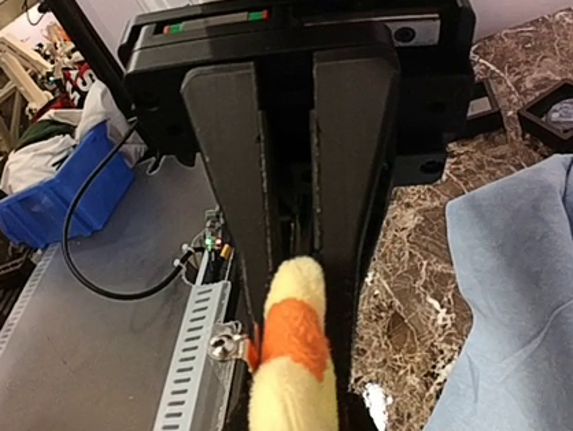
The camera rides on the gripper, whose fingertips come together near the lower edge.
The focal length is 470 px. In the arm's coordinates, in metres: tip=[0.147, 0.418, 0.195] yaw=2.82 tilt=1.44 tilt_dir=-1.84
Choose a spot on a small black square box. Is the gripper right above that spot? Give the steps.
Small black square box: pixel (566, 113)
Where the gripper would land: below the image
Gap right in the image: about 0.190 m
Gap up in the image: about 0.289 m
Image right, in the arm's axes = (cos(yaw), sin(yaw)) = (cos(2.82), sin(2.82)) = (-0.949, 0.316)
Image up, in the arm's axes = (-sin(yaw), cos(yaw)) = (-0.316, -0.949)
Move = gap right * image right + gap up * image up = 0.190 * (-0.949, 0.316) + 0.289 * (-0.316, -0.949) = (-0.272, -0.214) m
Target = tip + move = (0.147, 0.418) + (-0.272, -0.214) = (-0.125, 0.204) m
Length of the move = sqrt((-0.272)^2 + (-0.214)^2) = 0.346 m
Lined up (within 0.02 m)? 0.346 >= 0.02, so no
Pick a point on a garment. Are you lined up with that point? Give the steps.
Garment: pixel (549, 331)
Where the gripper would land: below the image
Gap right in the image: about 0.076 m
Gap up in the image: about 0.064 m
Image right, in the arm's axes = (cos(yaw), sin(yaw)) = (cos(2.82), sin(2.82)) = (-0.949, 0.316)
Image up, in the arm's axes = (-sin(yaw), cos(yaw)) = (-0.316, -0.949)
Move = gap right * image right + gap up * image up = 0.076 * (-0.949, 0.316) + 0.064 * (-0.316, -0.949) = (-0.092, -0.037) m
Target = tip + move = (0.147, 0.418) + (-0.092, -0.037) = (0.055, 0.381) m
Length of the move = sqrt((-0.092)^2 + (-0.037)^2) = 0.099 m
Lined up (within 0.02 m)? 0.099 >= 0.02, so no
